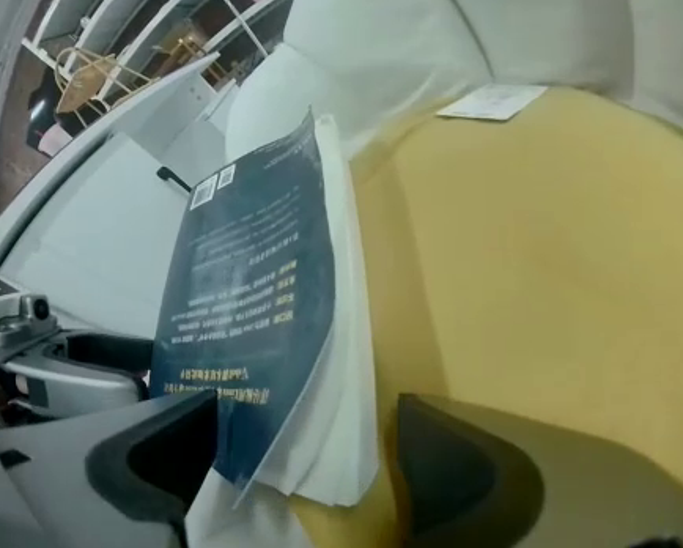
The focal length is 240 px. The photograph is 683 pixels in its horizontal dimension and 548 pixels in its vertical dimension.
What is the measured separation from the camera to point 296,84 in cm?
21.8

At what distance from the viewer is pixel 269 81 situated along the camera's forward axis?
0.751 feet

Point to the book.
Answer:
(247, 309)

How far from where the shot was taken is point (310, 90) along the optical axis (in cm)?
21.5

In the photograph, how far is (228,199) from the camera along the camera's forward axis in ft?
0.622
